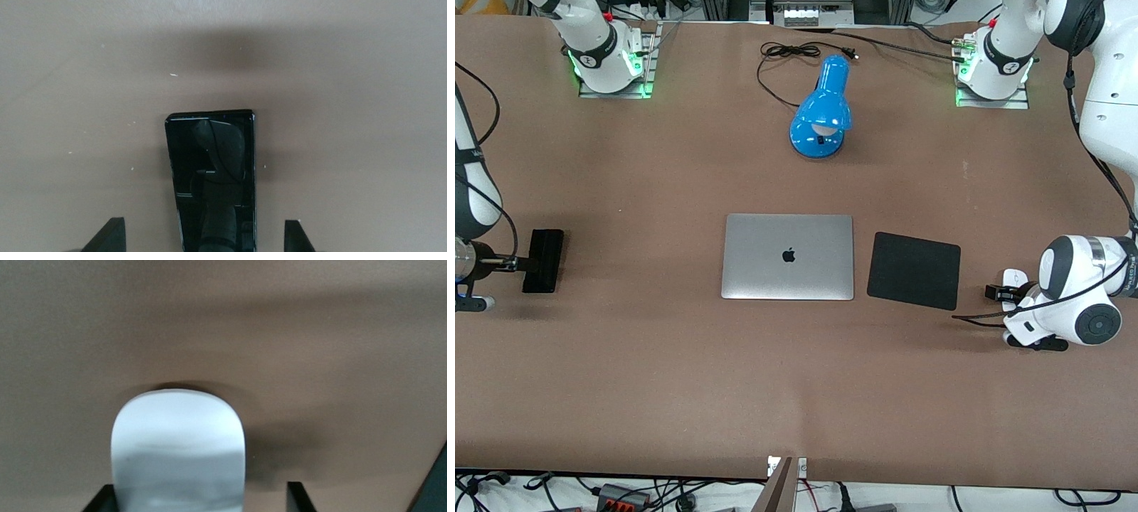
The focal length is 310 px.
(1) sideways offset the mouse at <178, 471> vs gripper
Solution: Left: 0.9 centimeters
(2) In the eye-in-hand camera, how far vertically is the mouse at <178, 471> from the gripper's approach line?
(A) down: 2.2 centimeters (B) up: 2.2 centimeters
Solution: (B)
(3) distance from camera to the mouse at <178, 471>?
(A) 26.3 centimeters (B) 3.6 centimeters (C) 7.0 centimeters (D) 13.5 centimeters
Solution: (D)
